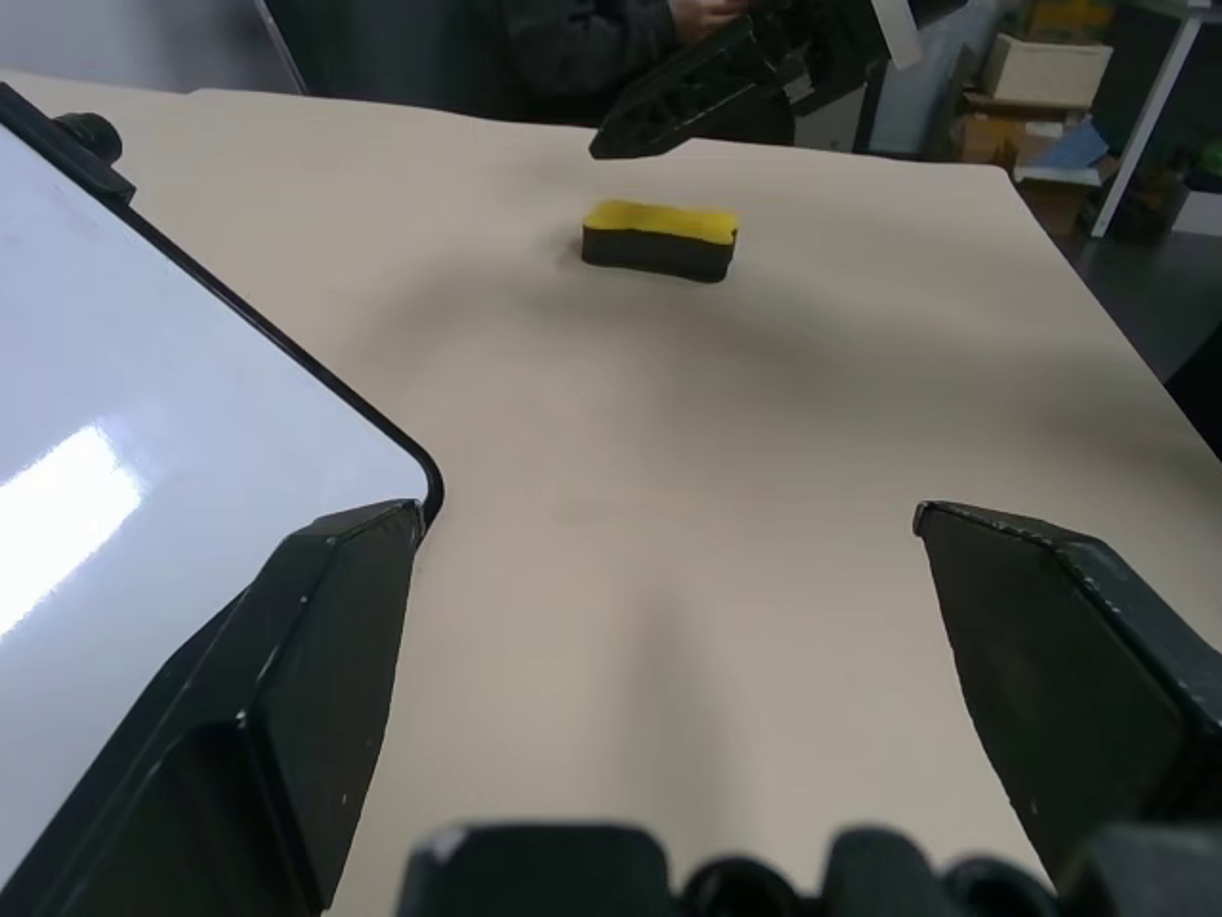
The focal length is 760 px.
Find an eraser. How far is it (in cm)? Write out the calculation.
Location: (659, 234)
Edge pixels: (584, 231), (731, 249)
Size in the image = sqrt((731 - 584)^2 + (249 - 231)^2) = 148 px
Real size: about 7.2 cm
Depth = focal length * real size / size in the image = 760 * 7.2 / 148 = 37.0 cm
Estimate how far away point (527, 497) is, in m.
0.244
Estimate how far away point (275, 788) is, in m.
0.060
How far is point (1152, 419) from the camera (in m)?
0.301
